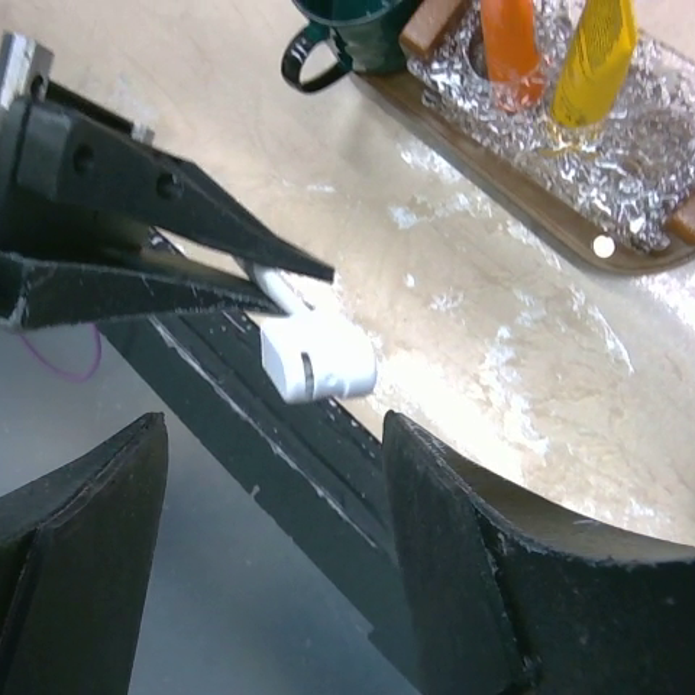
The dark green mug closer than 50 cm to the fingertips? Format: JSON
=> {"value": true}
